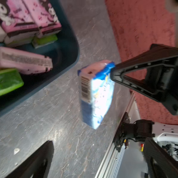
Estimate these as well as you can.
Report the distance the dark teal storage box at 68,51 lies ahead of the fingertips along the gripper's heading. Roughly 8.0 inches.
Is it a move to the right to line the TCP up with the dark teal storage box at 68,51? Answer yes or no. No
